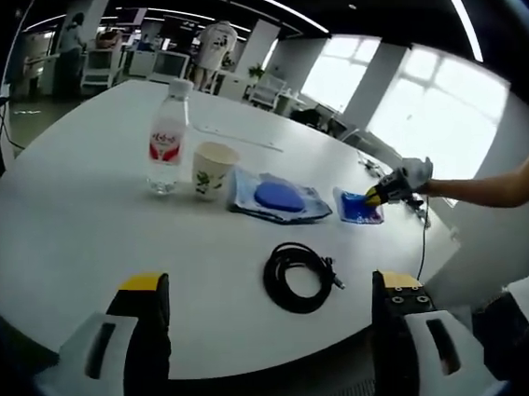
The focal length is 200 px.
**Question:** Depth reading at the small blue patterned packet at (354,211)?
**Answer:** 0.429 meters

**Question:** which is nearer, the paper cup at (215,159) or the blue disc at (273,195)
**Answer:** The paper cup

